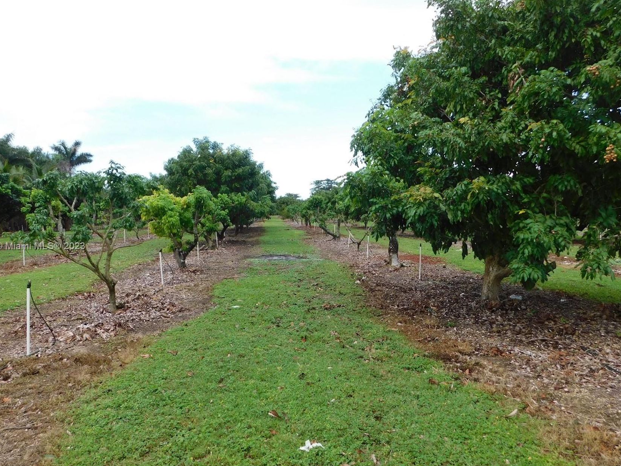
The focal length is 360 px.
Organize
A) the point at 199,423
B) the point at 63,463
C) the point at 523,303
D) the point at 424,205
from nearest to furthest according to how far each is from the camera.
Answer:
the point at 63,463 → the point at 199,423 → the point at 424,205 → the point at 523,303

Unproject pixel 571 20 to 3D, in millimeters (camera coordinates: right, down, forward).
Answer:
(3652, -2971, 5221)

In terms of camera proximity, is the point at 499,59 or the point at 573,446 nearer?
the point at 573,446

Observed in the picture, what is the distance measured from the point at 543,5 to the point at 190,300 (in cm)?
863

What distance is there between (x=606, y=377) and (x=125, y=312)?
27.1ft

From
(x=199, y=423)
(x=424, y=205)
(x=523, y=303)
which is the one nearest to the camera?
(x=199, y=423)

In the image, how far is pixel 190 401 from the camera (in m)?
3.98

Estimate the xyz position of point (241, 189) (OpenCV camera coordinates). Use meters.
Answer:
(-4.59, -2.86, 23.74)

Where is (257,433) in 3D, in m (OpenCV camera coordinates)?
(-0.52, 1.95, 3.38)

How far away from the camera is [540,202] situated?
5.48 m

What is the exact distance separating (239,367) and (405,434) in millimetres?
2425

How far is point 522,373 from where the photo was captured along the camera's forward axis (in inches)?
189

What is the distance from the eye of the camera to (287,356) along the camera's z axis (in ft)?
17.3

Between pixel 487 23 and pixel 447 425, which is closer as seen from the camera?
pixel 447 425

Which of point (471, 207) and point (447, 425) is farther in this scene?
point (471, 207)

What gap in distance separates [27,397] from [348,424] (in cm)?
373

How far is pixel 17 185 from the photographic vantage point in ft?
70.4

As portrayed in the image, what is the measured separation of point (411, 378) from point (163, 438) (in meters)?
3.03

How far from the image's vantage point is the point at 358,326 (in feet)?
22.1

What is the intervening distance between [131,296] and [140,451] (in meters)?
6.46

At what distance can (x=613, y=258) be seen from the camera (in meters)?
5.30

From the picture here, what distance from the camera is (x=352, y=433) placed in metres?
3.39

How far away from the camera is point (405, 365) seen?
5.01 m
